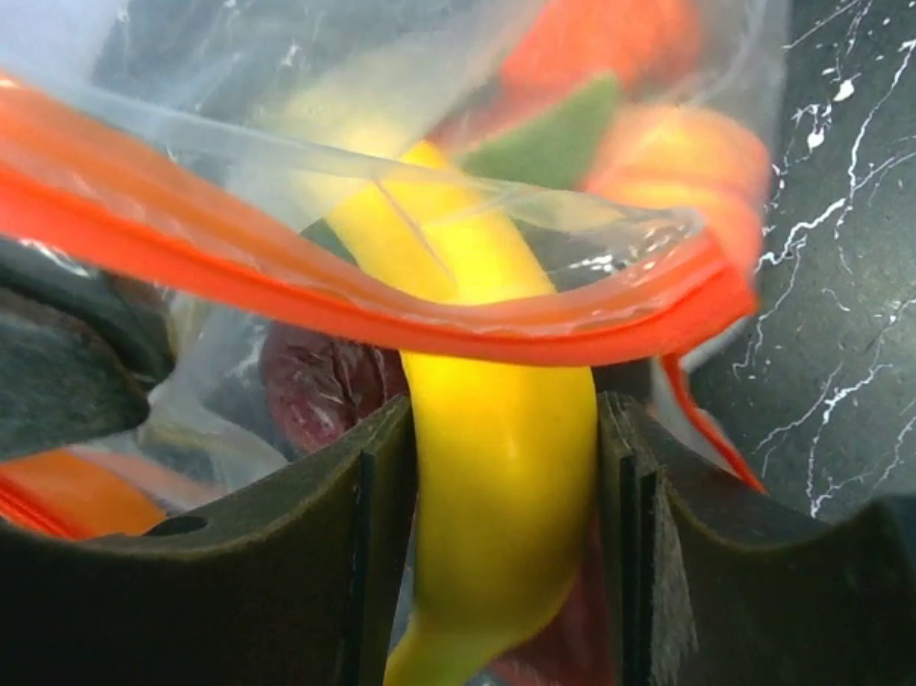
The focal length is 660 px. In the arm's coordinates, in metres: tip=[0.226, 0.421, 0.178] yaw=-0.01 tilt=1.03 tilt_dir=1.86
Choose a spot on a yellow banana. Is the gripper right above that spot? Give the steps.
Yellow banana: pixel (498, 565)
Spot straight below the gripper: (506, 404)
Gap right in the image ≈ 0.009 m
Gap up in the image ≈ -0.030 m
Image right, in the arm's axes = (cos(yaw), sin(yaw)) = (cos(-0.01), sin(-0.01)) = (1.000, -0.010)
Image up, in the arm's axes = (-sin(yaw), cos(yaw)) = (0.010, 1.000)
Move = gap right * image right + gap up * image up = 0.009 * (1.000, -0.010) + (-0.030) * (0.010, 1.000) = (0.009, -0.030) m
New position = tip + move = (0.226, 0.421) + (0.009, -0.030) = (0.235, 0.391) m
Length of the move = sqrt(0.009^2 + (-0.030)^2) = 0.031 m
Lined up (within 0.02 m)? 0.031 >= 0.02, so no
